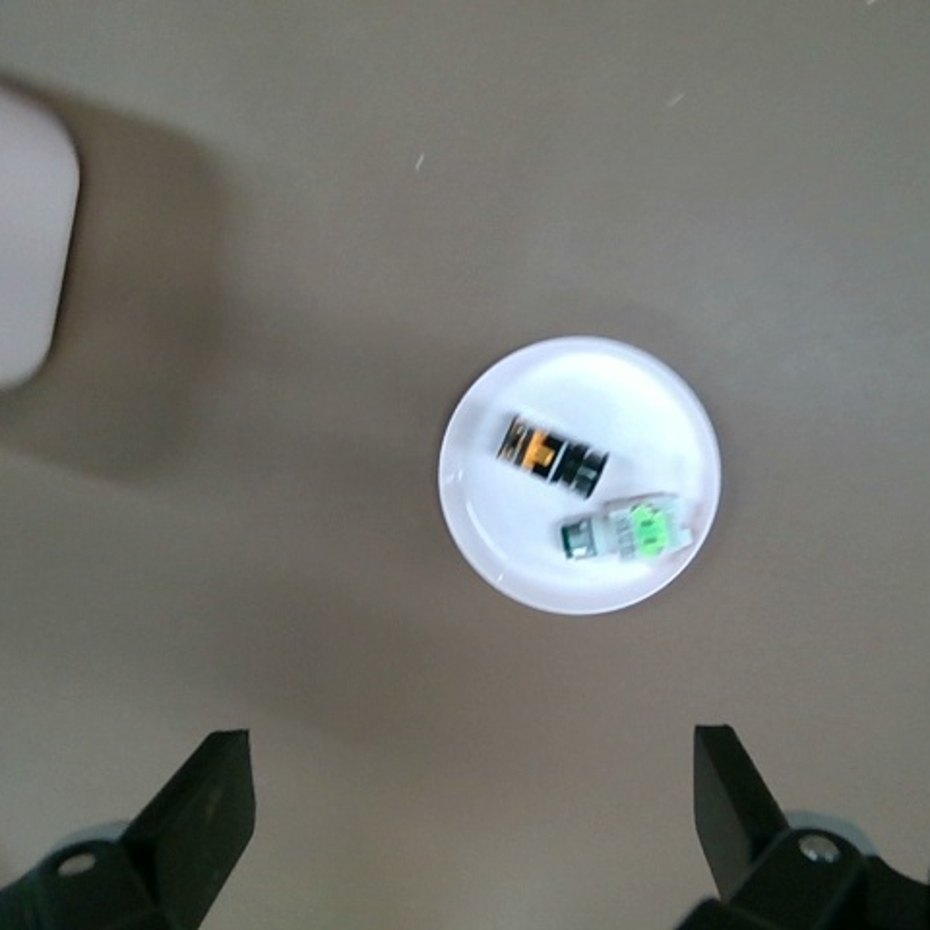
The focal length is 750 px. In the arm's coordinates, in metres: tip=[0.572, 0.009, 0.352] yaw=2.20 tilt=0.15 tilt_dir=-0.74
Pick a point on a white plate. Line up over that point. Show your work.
White plate: at (597, 392)
Spot straight below the gripper: (573, 484)
Error right in the picture ≈ 0.016 m
Error up in the picture ≈ 0.060 m
Picture right, in the arm's axes = (cos(yaw), sin(yaw)) = (cos(2.20), sin(2.20)) = (-0.589, 0.808)
Picture up, in the arm's axes = (-sin(yaw), cos(yaw)) = (-0.808, -0.589)
Move = error right × picture right + error up × picture up = 0.016 × (-0.589, 0.808) + 0.060 × (-0.808, -0.589) = (-0.058, -0.022) m
Target = tip + move = (0.572, 0.009) + (-0.058, -0.022) = (0.514, -0.013) m
Distance to move = √((-0.058)² + (-0.022)²) = 0.062 m
Lined up before the move (within 0.02 m)? 0.062 ≥ 0.02, so no
